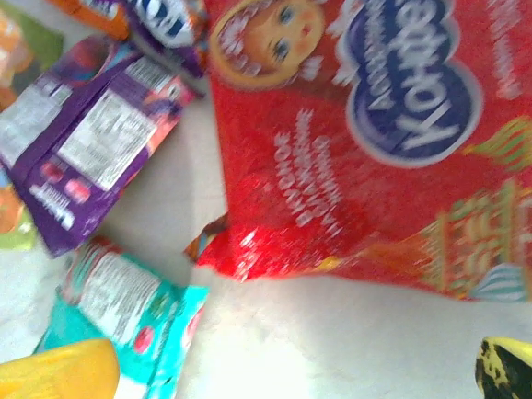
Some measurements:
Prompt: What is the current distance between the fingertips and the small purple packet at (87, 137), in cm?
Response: That's about 24.9cm.

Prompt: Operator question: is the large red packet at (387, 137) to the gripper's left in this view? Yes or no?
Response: No.

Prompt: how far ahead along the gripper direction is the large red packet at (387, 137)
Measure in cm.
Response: Estimated 10.8cm.

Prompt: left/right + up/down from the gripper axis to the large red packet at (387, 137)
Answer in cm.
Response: Move 4.5cm to the right and 3.1cm up.

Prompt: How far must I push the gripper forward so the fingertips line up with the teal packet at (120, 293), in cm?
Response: 13.2cm or so.

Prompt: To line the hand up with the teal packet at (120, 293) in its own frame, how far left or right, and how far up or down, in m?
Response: The gripper should go 0.120m to the left and 0.082m down.

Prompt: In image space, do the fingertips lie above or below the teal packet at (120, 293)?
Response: The fingertips appear below the teal packet at (120, 293) in the image.

